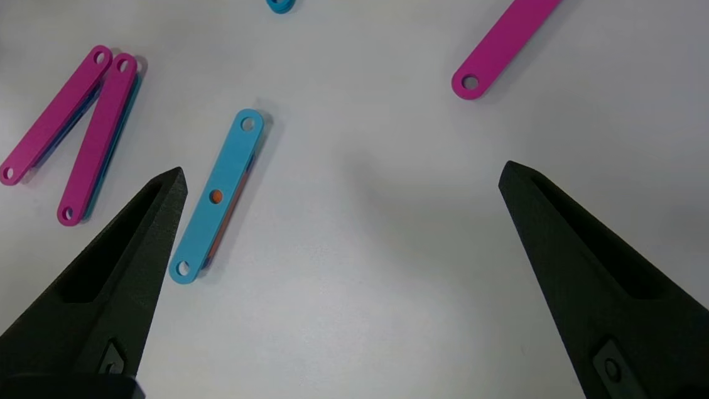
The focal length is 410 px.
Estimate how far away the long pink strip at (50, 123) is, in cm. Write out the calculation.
Physical span: about 13.0 cm
Opposite edges: (3, 183), (109, 49)
Span in the image = sqrt((109 - 3)^2 + (183 - 49)^2) = 171 px
Depth = focal length * physical span / span in the image = 410 * 13.0 / 171 = 31.2 cm
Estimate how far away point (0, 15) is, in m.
0.34
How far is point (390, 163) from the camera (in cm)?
24.5
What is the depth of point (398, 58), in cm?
25.1
